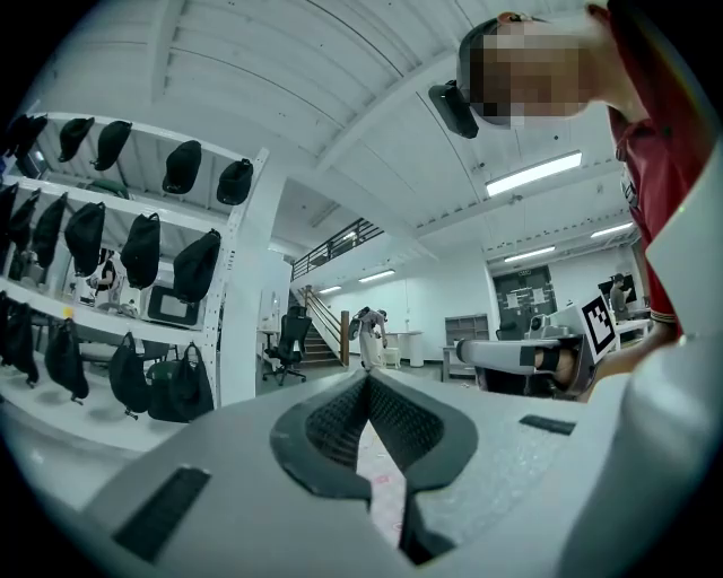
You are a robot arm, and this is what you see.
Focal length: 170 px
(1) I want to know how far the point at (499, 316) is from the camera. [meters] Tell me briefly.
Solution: The range from the camera to the point at (499, 316) is 4.686m.
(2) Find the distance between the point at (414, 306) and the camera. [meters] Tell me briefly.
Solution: Along the camera's viewing axis, the point at (414, 306) is 4.102m out.
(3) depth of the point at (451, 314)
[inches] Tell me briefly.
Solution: The point at (451, 314) lies at roughly 136.5in from the camera.
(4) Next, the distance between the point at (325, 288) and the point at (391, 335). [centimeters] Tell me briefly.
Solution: The distance of the point at (325, 288) from the point at (391, 335) is about 268.7cm.
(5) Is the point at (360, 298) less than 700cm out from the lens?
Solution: Yes.
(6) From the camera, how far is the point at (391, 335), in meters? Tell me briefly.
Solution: From where the picture was taken, the point at (391, 335) is about 4.014m away.
